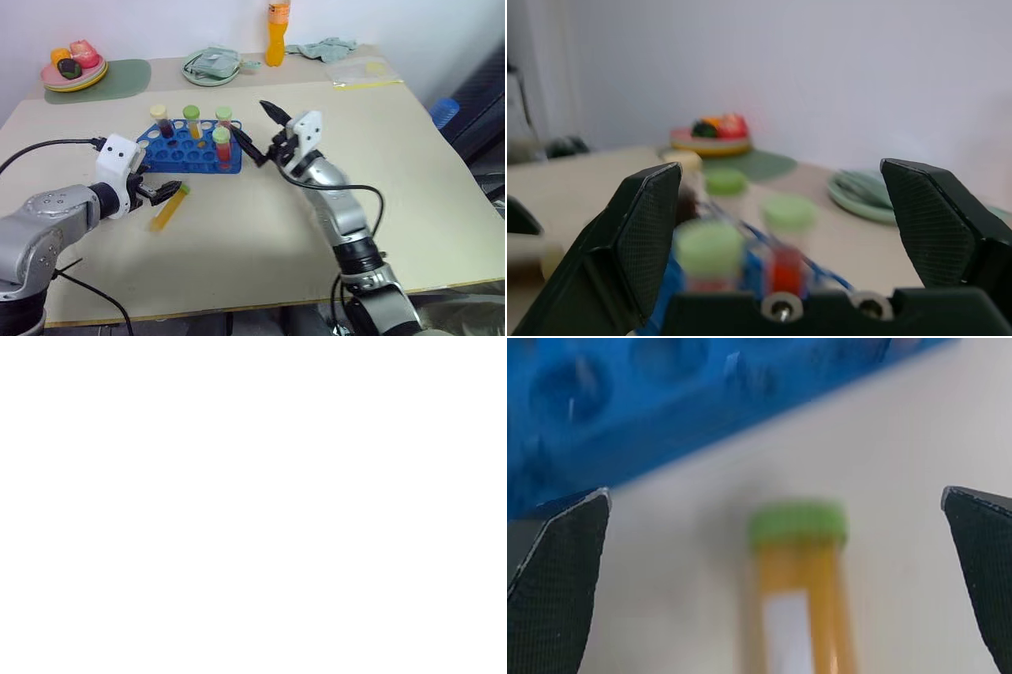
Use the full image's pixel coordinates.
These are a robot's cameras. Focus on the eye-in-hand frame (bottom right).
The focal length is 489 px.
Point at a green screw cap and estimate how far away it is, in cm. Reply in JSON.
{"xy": [798, 523], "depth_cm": 15.2}
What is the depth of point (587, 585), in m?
0.086
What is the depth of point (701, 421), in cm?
18.0
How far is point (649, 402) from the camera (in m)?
0.157
